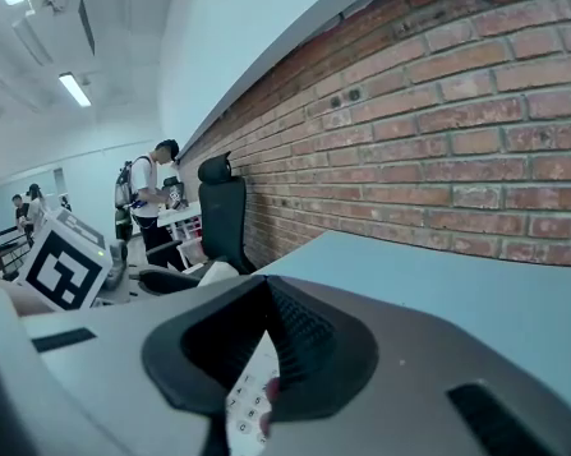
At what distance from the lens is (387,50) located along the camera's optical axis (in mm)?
322

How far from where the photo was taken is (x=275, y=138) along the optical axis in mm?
801

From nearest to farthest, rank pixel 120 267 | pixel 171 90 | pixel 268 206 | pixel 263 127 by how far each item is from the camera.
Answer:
pixel 120 267
pixel 263 127
pixel 268 206
pixel 171 90

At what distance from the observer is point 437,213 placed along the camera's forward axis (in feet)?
1.390

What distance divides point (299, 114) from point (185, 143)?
1.615 m

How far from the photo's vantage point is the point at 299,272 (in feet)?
1.768

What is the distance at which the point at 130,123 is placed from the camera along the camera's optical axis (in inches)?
119.38

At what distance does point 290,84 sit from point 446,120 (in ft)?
1.790

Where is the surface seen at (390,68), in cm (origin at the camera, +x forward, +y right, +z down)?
(34.5, 27.4, -37.8)

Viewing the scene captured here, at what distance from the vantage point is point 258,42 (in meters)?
0.450

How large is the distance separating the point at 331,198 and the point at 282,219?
35.8 centimetres

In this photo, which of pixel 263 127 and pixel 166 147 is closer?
pixel 263 127

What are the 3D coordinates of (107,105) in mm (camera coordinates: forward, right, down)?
(2633, -3894, -2463)

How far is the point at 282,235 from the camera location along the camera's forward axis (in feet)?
3.441

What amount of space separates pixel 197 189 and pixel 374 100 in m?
2.565

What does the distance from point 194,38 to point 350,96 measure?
3.932 feet

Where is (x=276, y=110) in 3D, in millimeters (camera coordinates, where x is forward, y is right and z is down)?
(722, -33, -500)

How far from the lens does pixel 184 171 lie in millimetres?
2947

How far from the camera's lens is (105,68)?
1605mm

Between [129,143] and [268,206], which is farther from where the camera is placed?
[129,143]

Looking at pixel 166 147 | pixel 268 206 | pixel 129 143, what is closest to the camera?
pixel 268 206

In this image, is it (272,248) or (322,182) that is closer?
(322,182)

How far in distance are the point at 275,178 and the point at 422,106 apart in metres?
0.684
